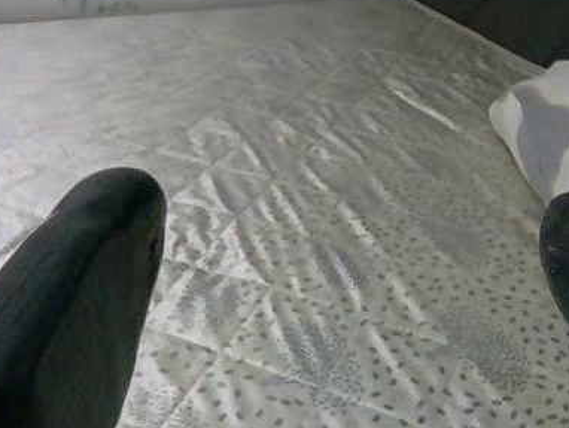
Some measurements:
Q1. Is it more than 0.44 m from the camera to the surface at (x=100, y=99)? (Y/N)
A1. Y.

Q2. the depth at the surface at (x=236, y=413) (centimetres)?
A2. Approximately 51.2 cm.

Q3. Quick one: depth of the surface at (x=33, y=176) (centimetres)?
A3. Approximately 79.9 cm.

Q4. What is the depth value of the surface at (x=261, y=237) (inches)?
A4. Approximately 27.6 in.

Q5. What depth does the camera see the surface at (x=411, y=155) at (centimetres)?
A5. Approximately 86.8 cm.

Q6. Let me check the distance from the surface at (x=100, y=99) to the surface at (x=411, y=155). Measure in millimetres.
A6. Approximately 514 mm.

